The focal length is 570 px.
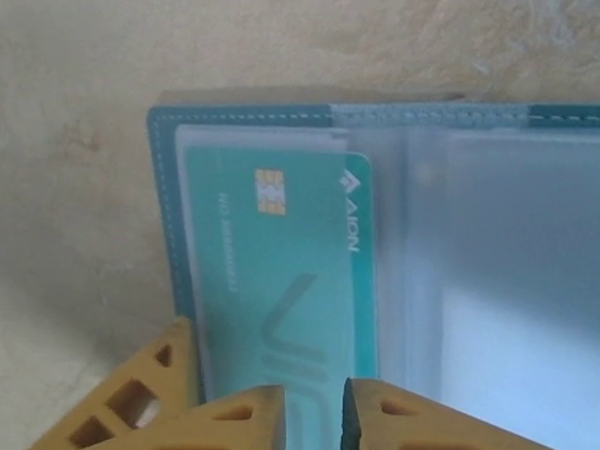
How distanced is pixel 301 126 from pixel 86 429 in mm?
85

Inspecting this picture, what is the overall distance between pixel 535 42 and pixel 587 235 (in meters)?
0.039

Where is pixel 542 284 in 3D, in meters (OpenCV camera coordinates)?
(0.050, 0.012, 0.116)

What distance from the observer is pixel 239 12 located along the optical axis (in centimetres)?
14.0

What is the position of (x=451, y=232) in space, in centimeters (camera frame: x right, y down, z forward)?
(3.3, 0.2, 12.4)

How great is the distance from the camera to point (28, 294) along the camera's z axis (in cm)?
22.9

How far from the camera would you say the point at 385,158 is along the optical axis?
0.125 meters

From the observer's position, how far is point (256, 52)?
5.53 inches

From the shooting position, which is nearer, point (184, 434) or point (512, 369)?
point (184, 434)

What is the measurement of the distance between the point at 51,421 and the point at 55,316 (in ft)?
0.182

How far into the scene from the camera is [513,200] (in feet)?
0.377

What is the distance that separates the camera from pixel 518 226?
116 millimetres

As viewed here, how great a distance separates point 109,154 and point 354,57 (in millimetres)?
92

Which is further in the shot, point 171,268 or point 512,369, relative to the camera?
point 171,268

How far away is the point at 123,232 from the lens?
0.187 meters

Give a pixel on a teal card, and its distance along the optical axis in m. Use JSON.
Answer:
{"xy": [275, 278], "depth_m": 0.148}

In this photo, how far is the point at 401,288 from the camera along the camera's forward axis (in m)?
0.134

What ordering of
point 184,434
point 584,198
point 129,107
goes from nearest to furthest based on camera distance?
point 184,434, point 584,198, point 129,107
